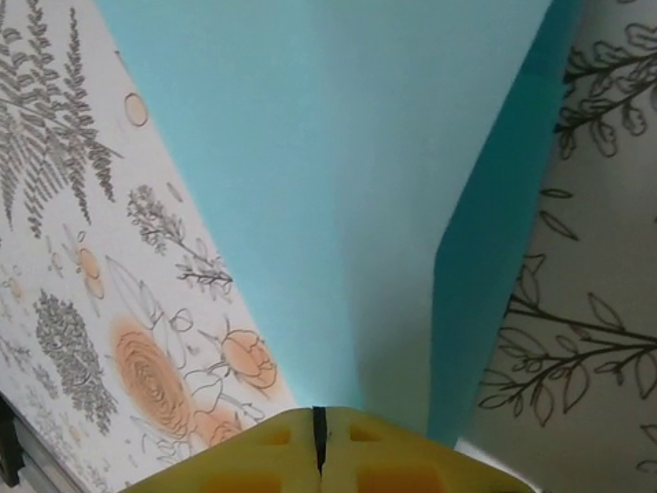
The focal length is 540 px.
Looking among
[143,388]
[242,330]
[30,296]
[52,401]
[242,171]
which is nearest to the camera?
[242,171]

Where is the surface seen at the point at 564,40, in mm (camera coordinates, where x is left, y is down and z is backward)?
(-28, -25, -63)

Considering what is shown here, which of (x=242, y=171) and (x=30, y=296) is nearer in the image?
(x=242, y=171)

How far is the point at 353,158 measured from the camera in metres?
0.086

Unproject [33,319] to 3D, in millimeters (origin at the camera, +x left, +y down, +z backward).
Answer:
(126, 31, -225)

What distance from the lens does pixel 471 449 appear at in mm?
97

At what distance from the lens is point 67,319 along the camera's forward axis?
0.652 ft

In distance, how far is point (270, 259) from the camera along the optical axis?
0.109 meters

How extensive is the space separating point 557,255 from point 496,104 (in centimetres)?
2.2

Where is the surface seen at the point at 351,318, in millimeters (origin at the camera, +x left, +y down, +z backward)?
(-4, 13, -99)

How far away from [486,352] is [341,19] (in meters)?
0.057

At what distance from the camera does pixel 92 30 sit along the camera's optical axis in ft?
0.408

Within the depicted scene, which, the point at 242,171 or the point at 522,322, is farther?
the point at 242,171

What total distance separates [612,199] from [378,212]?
0.110ft

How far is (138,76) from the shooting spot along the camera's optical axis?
0.384ft

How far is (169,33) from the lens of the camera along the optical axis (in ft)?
0.344

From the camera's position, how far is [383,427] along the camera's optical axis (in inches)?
3.22

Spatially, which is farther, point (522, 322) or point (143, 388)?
point (143, 388)

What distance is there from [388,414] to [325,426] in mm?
22

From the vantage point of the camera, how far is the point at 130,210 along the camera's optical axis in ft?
0.465

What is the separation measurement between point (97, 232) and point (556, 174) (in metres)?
0.133

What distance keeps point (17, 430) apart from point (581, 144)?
1.166ft

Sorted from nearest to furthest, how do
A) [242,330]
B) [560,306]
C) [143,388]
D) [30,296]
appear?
[560,306] → [242,330] → [143,388] → [30,296]
